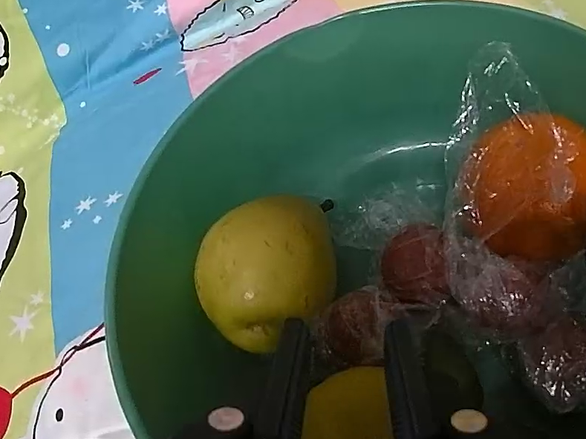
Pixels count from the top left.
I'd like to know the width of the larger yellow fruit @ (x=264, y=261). roughly 5.8 cm
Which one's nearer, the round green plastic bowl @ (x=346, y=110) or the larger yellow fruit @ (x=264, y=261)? The nearer one is the larger yellow fruit.
